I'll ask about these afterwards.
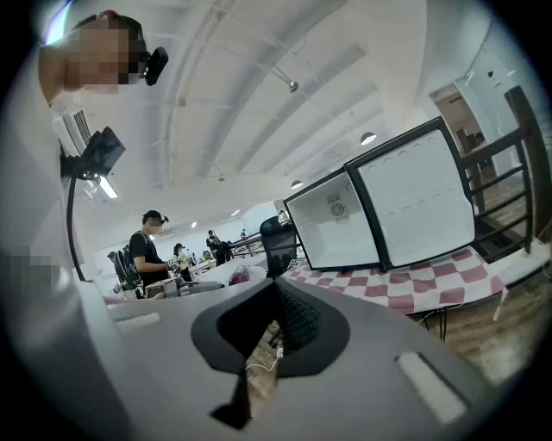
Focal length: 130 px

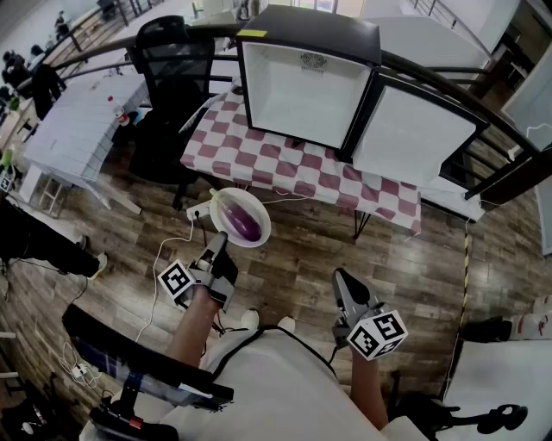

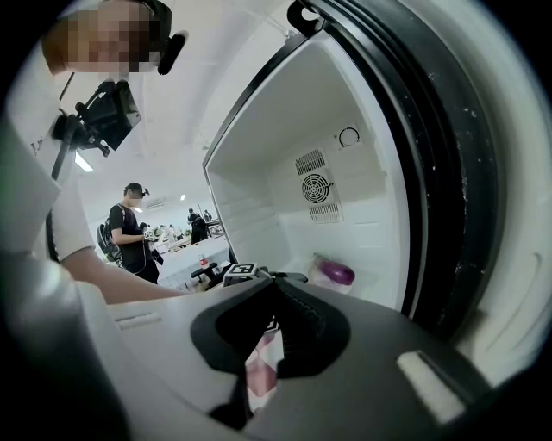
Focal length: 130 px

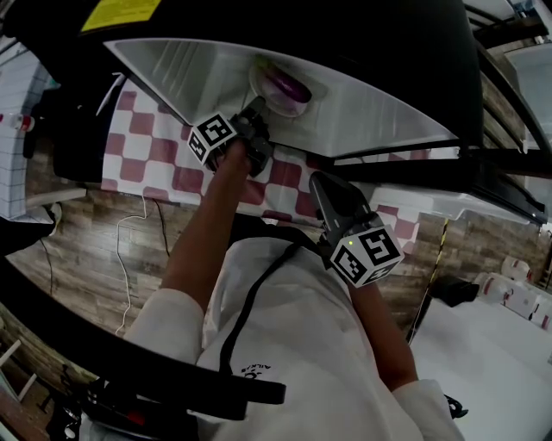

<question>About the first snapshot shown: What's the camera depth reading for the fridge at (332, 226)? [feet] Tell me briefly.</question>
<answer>Depth: 2.7 ft.</answer>
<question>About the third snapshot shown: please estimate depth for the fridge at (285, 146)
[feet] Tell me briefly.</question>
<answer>The depth is 1.1 ft.</answer>
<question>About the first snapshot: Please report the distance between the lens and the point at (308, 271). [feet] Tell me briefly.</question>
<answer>The point at (308, 271) sits about 2.7 ft away.</answer>
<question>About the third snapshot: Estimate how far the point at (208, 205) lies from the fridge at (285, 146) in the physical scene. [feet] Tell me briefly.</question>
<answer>Just about 15.7 ft.</answer>
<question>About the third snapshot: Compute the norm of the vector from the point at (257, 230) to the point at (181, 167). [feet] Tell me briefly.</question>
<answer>Roughly 14.6 ft in a straight line.</answer>
